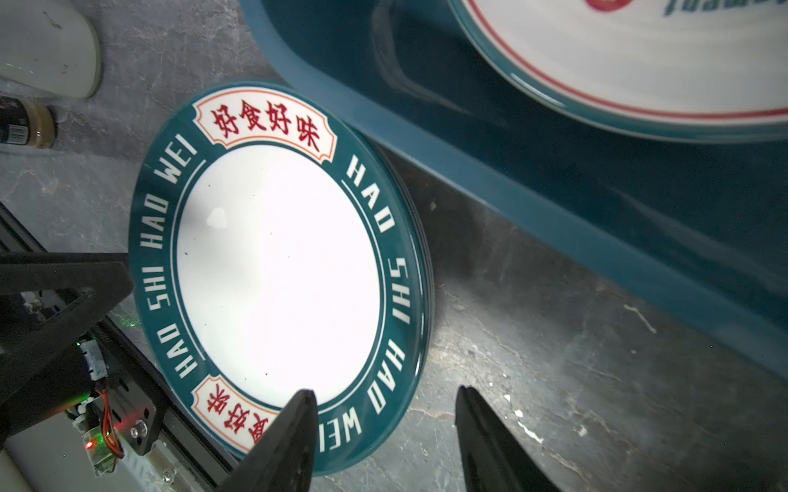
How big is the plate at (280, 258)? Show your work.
Actual size: about 19.4 cm
Opposite edges: (217, 87), (347, 466)
Size in the image = sqrt((347 - 217)^2 + (466 - 87)^2) = 401 px
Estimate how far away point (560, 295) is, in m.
0.129
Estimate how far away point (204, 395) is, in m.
0.186
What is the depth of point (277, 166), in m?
0.154
